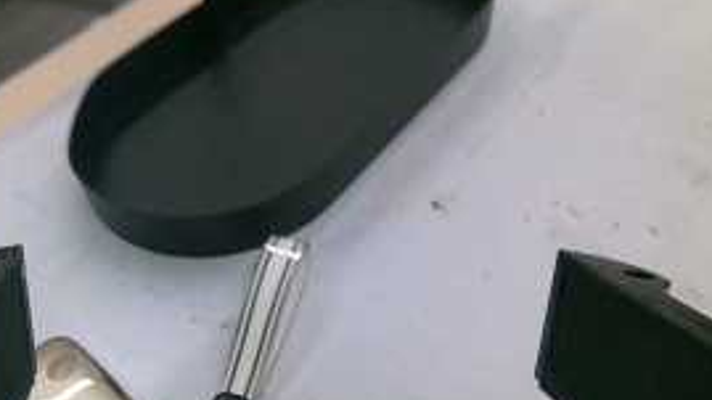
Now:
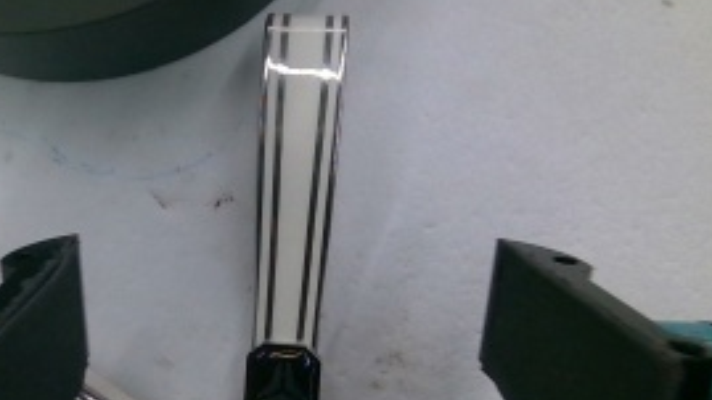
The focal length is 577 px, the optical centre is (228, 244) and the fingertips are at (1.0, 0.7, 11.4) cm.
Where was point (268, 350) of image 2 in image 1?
[226, 396]
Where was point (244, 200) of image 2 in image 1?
[238, 326]
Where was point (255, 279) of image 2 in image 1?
[228, 360]
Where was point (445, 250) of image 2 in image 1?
[344, 373]
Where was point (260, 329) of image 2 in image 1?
[224, 386]
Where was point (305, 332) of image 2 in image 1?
[249, 391]
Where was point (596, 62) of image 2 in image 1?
[445, 296]
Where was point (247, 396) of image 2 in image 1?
out of view
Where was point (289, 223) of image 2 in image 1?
[253, 332]
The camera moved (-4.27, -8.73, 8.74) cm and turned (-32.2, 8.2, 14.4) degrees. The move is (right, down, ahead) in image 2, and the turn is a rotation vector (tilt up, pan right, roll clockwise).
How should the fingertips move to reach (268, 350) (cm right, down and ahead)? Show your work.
Same point in image 1: (226, 396)
Lens distortion: small
Corrected for the turn = (226, 396) rotated by (32.2, -8.2, -14.4) degrees = (137, 72)
Shift in y = 72 - 350 = -278 px
Pixels from centre = 72 - 244 = -172 px
Depth = (focal length * move down - pixels from centre * move ahead) / shift = (577 * (-8.73) - (-172) * 8.74) / (-278) = (-5037.21 - (-1503.28)) / (-278) = -3533.93 / (-278) = 12.7 cm
Right of the camera = (x - centre x) * depth / focal length = (268 - 228) * 12.7 / 577 = 0.9 cm
Down from the camera = (y - centre y) * depth / focal length = (350 - 244) * 12.7 / 577 = 2.3 cm
Offset = (right, down, depth) - fingertips = (0.9, 2.3, 12.7) - (1.0, 0.7, 11.4) = (-0.1, 1.6, 1.3) cm
If I closed now, would that point be between the fingertips? no
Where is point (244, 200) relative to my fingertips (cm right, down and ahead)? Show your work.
Same point in image 1: (238, 326)
Lens distortion: small
Corrected for the turn = (238, 326) rotated by (32.2, -8.2, -14.4) degrees = (129, -6)
Shift in y = -6 - 200 = -206 px
Pixels from centre = -6 - 244 = -250 px
Depth = (focal length * move down - pixels from centre * move ahead) / shift = (577 * (-8.73) - (-250) * 8.74) / (-206) = (-5037.21 - (-2185)) / (-206) = -2852.21 / (-206) = 13.8 cm
Right of the camera = (x - centre x) * depth / focal length = (244 - 228) * 13.8 / 577 = 0.4 cm
Down from the camera = (y - centre y) * depth / focal length = (200 - 244) * 13.8 / 577 = -1.1 cm
Offset = (right, down, depth) - fingertips = (0.4, -1.1, 13.8) - (1.0, 0.7, 11.4) = (-0.6, -1.8, 2.4) cm
If I closed now, would that point be between the fingertips? no
